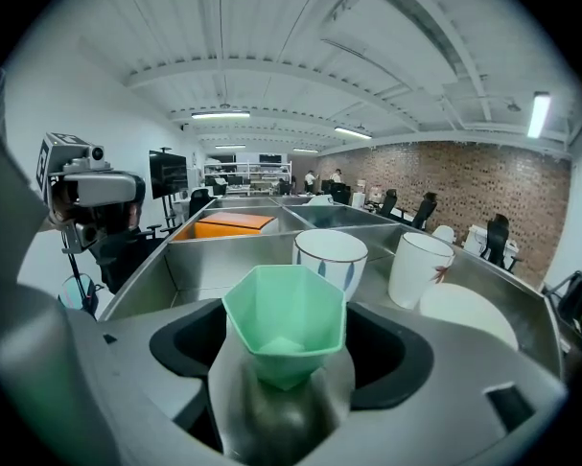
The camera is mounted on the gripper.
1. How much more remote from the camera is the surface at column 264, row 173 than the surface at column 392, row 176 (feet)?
6.1 ft
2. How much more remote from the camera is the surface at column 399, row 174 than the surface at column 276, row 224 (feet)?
9.7 ft
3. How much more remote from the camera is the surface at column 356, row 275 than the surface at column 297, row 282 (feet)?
0.1 ft
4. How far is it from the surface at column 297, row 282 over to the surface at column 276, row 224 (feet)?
0.7 ft
